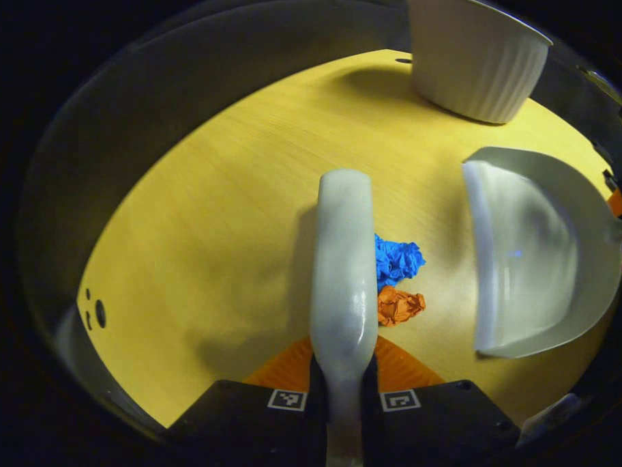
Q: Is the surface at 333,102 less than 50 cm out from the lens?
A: yes
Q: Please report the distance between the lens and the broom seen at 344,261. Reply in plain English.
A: Its depth is about 11.7 cm.
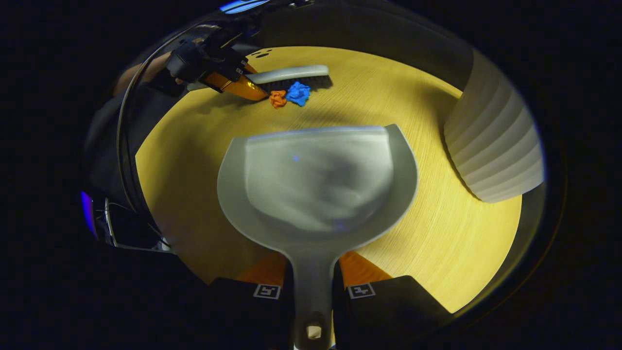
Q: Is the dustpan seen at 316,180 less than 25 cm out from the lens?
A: yes
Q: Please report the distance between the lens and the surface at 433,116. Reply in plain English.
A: Its depth is about 18.3 cm.
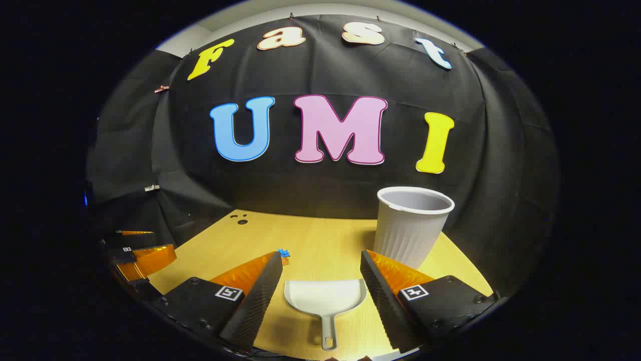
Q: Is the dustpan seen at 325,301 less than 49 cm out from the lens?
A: yes
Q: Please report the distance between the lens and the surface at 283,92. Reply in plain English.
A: Its depth is about 55.4 cm.
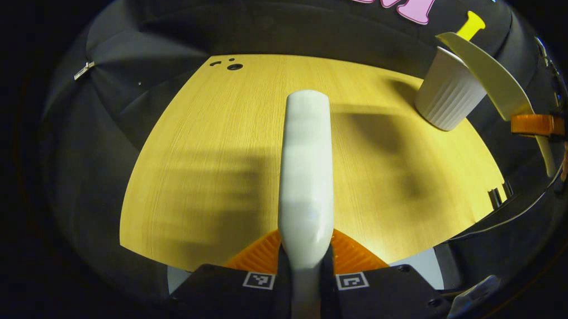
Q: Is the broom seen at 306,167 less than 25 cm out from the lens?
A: yes
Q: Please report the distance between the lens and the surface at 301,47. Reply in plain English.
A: Its depth is about 54.4 cm.
